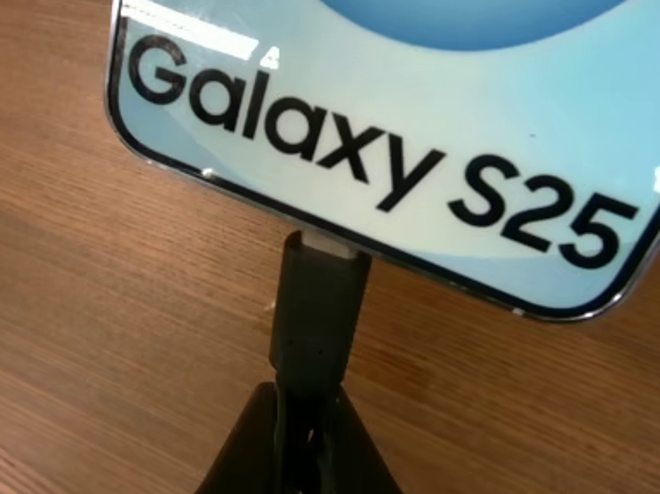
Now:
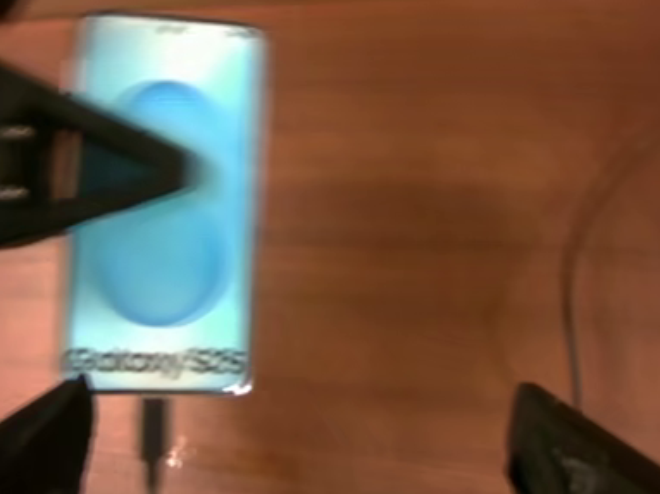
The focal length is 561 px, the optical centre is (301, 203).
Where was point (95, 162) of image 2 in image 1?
moved
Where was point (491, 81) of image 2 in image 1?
out of view
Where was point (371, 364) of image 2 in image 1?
hidden
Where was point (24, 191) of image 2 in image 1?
moved
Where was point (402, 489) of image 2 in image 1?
[563, 455]
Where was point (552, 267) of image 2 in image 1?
out of view
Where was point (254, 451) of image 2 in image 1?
[368, 345]
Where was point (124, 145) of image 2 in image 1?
moved
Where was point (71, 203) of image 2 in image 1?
moved
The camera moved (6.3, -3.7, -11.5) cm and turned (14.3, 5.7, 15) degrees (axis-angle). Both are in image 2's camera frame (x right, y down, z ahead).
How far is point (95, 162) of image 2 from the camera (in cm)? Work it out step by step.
In image 1: it moved, so can't triangulate
Depth by eye ~ 19.4 cm
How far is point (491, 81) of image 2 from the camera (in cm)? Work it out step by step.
In image 1: out of view, so can't triangulate
Depth by eye ~ 43.8 cm
